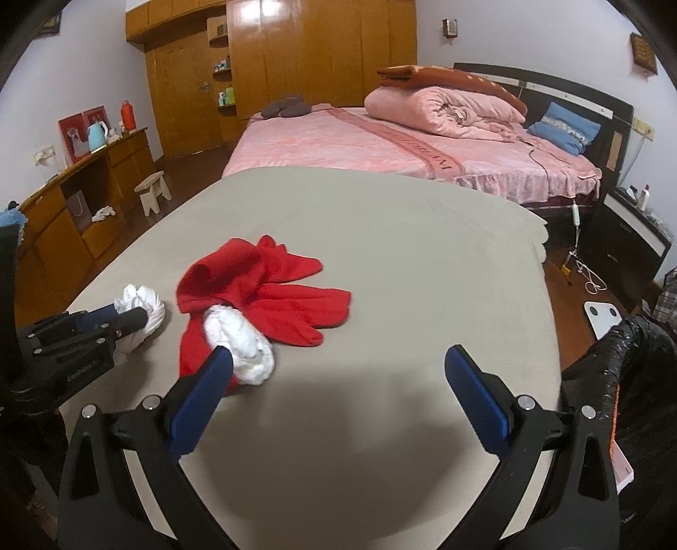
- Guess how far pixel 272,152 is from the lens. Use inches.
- Relative to the camera, pixel 272,152 sits at a depth of 29.9 inches.
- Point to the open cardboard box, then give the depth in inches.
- There isn't an open cardboard box in this view.
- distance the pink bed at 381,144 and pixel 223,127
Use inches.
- The distance from the pink bed at 381,144 to pixel 223,127 is 112.4 inches.
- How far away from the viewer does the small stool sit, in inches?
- The range from the camera to the small stool is 59.8 inches.
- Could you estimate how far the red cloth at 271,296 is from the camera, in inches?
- Relative to the camera, the red cloth at 271,296 sits at a depth of 8.1 inches.
